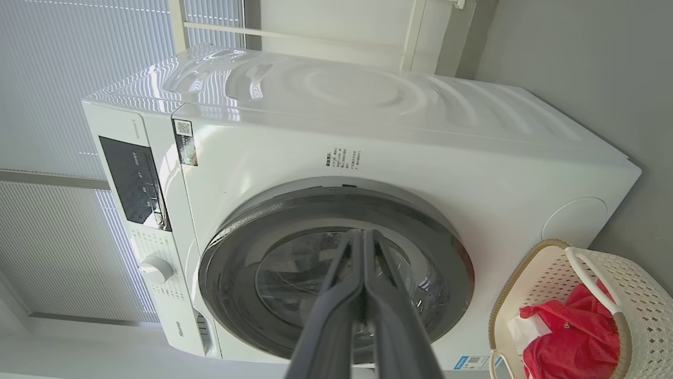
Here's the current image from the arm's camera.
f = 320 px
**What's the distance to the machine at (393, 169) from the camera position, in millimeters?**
427

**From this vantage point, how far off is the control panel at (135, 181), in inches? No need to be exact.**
19

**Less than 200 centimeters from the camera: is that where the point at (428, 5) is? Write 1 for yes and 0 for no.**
1

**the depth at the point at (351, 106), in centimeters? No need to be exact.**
49

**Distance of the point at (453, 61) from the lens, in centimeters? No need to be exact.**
102

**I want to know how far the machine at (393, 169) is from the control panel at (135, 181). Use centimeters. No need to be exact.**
38

